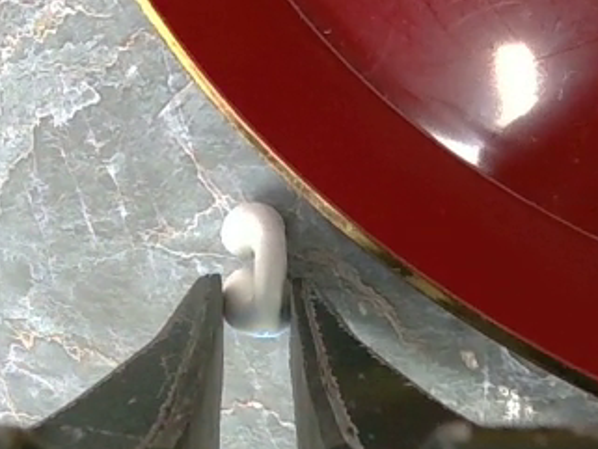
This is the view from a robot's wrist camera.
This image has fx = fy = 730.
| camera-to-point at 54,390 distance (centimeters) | 23 |
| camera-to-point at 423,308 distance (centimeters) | 14 |
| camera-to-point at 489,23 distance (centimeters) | 11 |
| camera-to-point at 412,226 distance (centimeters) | 11 |
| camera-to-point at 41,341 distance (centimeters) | 22 |
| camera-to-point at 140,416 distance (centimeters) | 8 |
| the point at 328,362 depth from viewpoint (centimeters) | 10 |
